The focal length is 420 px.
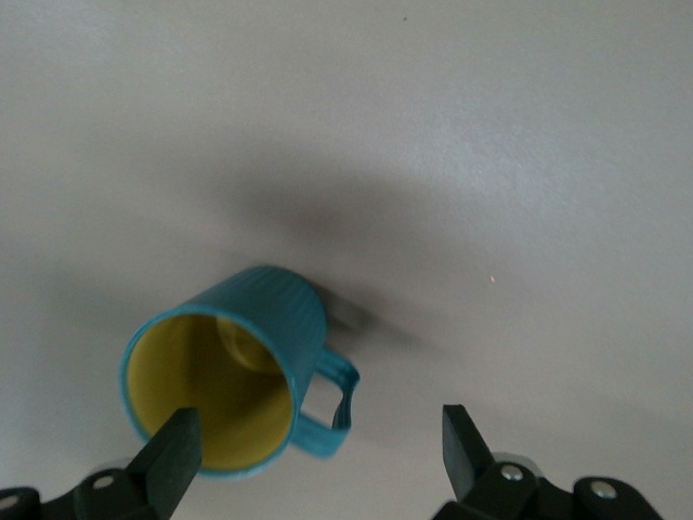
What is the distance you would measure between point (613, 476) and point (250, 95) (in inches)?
13.10

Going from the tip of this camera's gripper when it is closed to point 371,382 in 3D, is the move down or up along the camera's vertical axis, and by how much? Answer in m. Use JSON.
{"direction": "down", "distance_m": 0.021}

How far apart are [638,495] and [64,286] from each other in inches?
13.25

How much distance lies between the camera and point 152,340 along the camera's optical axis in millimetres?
204

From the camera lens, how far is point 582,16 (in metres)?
0.220

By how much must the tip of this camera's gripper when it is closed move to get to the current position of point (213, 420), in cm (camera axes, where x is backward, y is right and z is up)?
(-5.8, -6.1, -2.5)

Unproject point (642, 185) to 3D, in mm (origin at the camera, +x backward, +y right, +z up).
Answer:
(-232, 164, 42)

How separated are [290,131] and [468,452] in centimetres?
20.1

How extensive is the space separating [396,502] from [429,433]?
0.060 meters

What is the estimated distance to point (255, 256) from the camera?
0.890 ft

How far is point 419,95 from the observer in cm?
23.8

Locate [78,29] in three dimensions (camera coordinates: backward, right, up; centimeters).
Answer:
(-25.7, -16.8, 14.4)

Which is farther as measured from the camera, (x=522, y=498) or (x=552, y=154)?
(x=552, y=154)

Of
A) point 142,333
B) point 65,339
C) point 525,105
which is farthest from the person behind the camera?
point 65,339

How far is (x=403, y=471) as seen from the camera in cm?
28.8

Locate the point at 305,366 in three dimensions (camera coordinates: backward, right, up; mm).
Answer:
(-214, -22, -54)

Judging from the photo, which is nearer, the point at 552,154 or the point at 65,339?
the point at 552,154

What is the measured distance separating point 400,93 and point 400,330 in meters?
0.144

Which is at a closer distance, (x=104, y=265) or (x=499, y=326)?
(x=499, y=326)

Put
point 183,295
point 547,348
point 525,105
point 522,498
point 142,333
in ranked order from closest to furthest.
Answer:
point 522,498
point 142,333
point 525,105
point 547,348
point 183,295

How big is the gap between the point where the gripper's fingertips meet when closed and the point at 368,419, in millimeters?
131

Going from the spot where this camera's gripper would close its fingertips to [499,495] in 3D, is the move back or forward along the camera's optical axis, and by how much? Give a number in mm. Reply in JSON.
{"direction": "back", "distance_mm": 68}

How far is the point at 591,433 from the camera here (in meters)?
0.265

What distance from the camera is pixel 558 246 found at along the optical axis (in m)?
0.245

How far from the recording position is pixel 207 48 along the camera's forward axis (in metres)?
0.249

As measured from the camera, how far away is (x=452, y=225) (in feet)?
0.822

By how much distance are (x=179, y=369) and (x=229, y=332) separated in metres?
0.049
